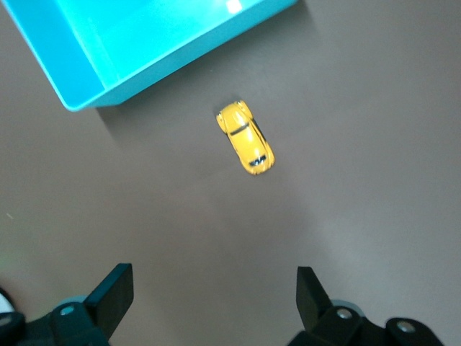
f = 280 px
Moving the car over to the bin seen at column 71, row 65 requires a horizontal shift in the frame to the left.
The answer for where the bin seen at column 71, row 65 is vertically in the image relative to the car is up.
